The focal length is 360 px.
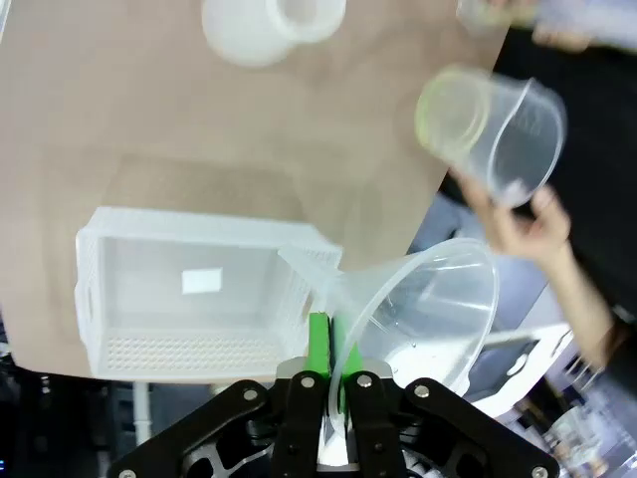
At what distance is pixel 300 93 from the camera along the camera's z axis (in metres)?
0.37

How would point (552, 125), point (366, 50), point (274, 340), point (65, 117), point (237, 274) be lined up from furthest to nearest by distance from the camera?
point (274, 340)
point (237, 274)
point (366, 50)
point (65, 117)
point (552, 125)

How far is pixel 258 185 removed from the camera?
16.14 inches

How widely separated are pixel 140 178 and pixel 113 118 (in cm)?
7.4

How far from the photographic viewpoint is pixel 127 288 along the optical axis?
0.41 m

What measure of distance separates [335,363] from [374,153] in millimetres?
371

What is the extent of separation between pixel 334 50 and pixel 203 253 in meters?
0.28

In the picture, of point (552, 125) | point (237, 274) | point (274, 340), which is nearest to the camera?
point (552, 125)

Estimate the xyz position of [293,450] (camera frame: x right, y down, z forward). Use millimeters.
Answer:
(-7, 49, 76)

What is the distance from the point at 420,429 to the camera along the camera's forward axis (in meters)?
0.09

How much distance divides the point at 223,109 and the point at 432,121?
0.690 ft

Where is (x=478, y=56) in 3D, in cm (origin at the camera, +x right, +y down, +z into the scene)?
(21.7, -26.0, 41.4)

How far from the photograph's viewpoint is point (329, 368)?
0.12m

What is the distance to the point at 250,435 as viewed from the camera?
0.301 feet

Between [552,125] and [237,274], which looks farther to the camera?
[237,274]

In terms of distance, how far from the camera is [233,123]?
359 millimetres

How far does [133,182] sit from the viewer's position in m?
0.35

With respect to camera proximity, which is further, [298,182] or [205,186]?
[298,182]

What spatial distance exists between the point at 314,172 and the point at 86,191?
267 mm

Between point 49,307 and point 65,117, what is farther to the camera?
point 49,307

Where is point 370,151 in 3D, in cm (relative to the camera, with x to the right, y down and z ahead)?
(6.3, -11.8, 44.0)

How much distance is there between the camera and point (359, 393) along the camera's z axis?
0.10 m

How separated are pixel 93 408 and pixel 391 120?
193.2 cm
